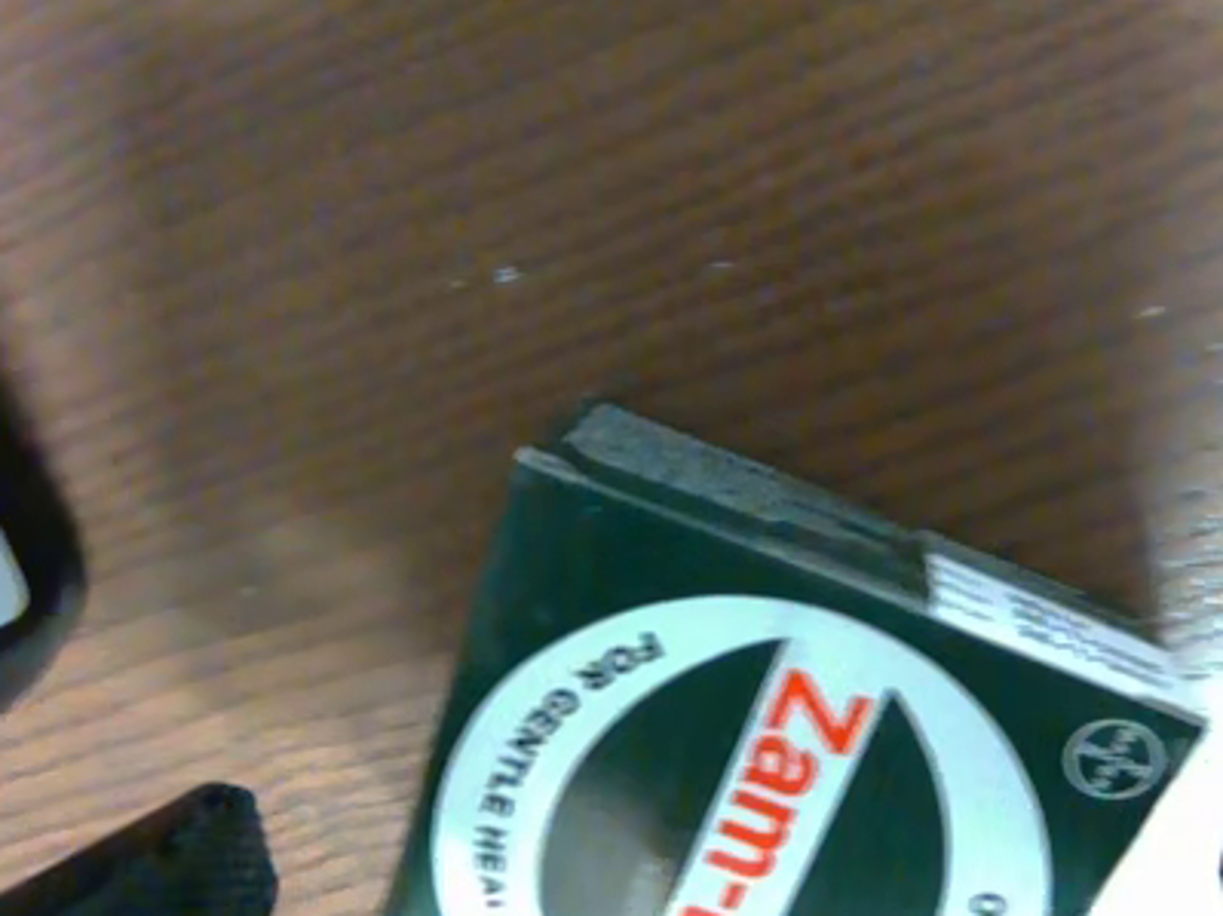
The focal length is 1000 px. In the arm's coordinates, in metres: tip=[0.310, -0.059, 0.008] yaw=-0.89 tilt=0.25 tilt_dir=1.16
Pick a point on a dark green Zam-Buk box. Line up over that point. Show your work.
Dark green Zam-Buk box: at (813, 742)
Going straight down, the gripper lands at: (712, 830)
Error right in the picture: about 0.009 m
Error up in the picture: about 0.013 m
Picture right, in the arm's axes = (cos(yaw), sin(yaw)) = (cos(-0.89), sin(-0.89)) = (0.629, -0.777)
Picture up, in the arm's axes = (-sin(yaw), cos(yaw)) = (0.777, 0.629)
Move = error right * picture right + error up * picture up = 0.009 * (0.629, -0.777) + 0.013 * (0.777, 0.629) = (0.016, 0.001) m
Goal = tip + move = (0.310, -0.059) + (0.016, 0.001) = (0.326, -0.058) m
Distance to move = sqrt(0.016^2 + 0.001^2) = 0.016 m
Lined up before the move (within 0.02 m)? 0.016 < 0.02, so yes
